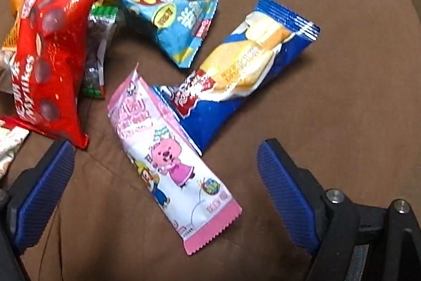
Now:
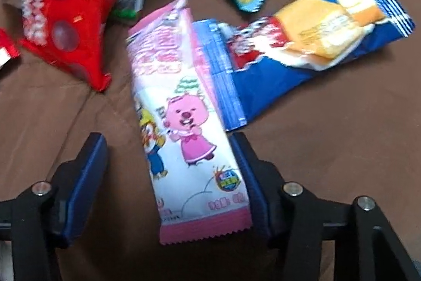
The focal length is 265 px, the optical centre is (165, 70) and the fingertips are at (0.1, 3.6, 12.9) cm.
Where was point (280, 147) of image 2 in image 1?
[230, 163]
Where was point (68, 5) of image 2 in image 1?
[49, 87]
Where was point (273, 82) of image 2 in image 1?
[212, 117]
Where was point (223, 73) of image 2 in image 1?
[177, 121]
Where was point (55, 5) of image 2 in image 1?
[40, 89]
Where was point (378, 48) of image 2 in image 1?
[293, 59]
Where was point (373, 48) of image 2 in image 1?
[288, 61]
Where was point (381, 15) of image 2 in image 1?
[287, 33]
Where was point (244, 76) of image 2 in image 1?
[189, 120]
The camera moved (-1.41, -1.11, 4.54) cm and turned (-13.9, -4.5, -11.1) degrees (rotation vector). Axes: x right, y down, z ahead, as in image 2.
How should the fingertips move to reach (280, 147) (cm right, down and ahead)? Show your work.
Match in image 1: (230, 163)
Lens distortion: too large to triangulate
Estimated depth: about 11.8 cm
Right of the camera: about 5.6 cm
Down from the camera: about 3.8 cm
From the fingertips = (right, down, depth) - fingertips = (5.6, 3.8, 11.8) - (0.1, 3.6, 12.9) = (5.5, 0.2, -1.1) cm
Between the fingers? no
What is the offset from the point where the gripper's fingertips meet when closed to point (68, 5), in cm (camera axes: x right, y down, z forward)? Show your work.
Match in image 1: (49, 87)
Lens distortion: small
With the camera's turn undone = (49, 87) rotated by (13.9, 4.5, 11.1) degrees = (76, 2)
Disparity in x = 76 - 68 = 8 px, too small to triangulate
Estimated depth: about 12.3 cm
Right of the camera: about -4.9 cm
Down from the camera: about -3.2 cm
From the fingertips = (right, down, depth) - fingertips = (-4.9, -3.2, 12.3) - (0.1, 3.6, 12.9) = (-5.0, -6.8, -0.6) cm
Between the fingers? no
